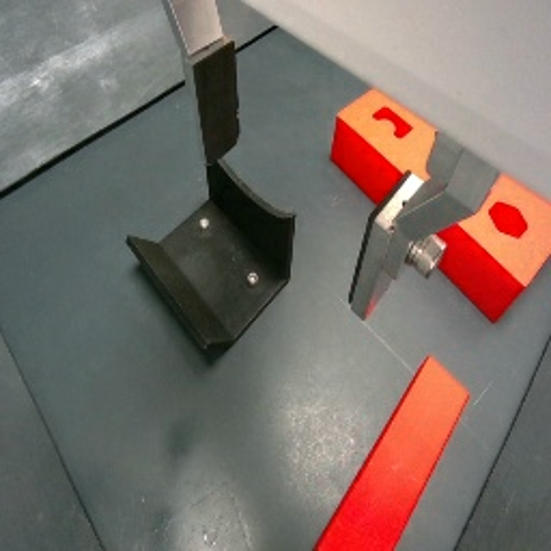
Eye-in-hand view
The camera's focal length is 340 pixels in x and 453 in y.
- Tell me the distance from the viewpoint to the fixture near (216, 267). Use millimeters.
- 339 mm
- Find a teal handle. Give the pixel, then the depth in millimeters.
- I can't tell, because I don't see any teal handle.
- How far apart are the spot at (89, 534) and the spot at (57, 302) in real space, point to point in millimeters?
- 171 mm
